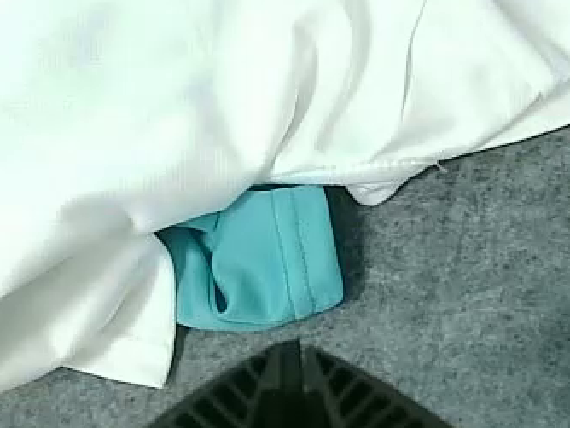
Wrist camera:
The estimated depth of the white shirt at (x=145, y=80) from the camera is 26 centimetres.
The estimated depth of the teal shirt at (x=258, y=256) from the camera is 25 centimetres.
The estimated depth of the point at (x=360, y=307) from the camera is 25 centimetres.
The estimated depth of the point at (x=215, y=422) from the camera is 11 centimetres.
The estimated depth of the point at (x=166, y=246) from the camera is 26 centimetres.
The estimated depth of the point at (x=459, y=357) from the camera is 24 centimetres.
